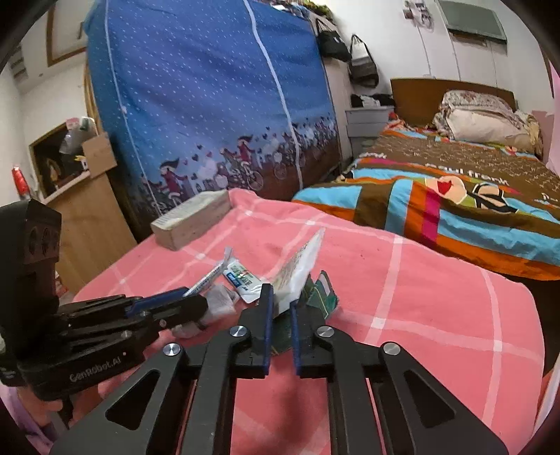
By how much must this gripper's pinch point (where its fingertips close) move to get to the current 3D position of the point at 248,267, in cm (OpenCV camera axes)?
(-3.0, -0.2, 8.3)

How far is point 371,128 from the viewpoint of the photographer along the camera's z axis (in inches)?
64.92

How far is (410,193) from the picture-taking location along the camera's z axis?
0.391 m

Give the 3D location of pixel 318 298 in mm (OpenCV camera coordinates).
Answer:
(24, 39, 124)

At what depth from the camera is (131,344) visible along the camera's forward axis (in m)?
0.077

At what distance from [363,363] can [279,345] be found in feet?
0.219

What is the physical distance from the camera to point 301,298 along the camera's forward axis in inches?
4.04

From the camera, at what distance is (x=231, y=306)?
0.513 ft

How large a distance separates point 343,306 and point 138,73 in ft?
2.876

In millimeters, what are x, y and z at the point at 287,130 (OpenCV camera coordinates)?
(53, -550, 1051)

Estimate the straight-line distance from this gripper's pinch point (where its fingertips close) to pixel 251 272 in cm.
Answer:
8.0

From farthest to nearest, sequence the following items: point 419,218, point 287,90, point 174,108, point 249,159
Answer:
point 287,90 > point 249,159 > point 174,108 > point 419,218

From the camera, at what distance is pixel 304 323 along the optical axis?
0.084 meters

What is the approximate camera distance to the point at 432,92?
4.305ft

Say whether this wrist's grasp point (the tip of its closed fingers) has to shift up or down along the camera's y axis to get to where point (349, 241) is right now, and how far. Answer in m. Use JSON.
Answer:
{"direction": "up", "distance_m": 0.029}

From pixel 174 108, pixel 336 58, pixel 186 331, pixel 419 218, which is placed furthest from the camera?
pixel 336 58

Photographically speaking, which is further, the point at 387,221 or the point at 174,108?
the point at 174,108

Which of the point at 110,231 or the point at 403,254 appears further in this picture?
the point at 110,231

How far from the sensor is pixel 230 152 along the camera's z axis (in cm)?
83.9

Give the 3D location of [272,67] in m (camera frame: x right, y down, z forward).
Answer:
(-0.029, -0.881, 0.896)

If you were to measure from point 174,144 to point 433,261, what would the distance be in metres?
0.800

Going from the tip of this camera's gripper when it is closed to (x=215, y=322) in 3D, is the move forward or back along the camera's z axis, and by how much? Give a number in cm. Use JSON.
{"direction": "forward", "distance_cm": 2.5}

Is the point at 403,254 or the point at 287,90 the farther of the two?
the point at 287,90

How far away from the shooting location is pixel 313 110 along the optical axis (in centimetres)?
123.0

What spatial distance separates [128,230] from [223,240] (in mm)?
704

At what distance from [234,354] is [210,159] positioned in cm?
82.4

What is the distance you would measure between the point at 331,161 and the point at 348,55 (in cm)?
104.4
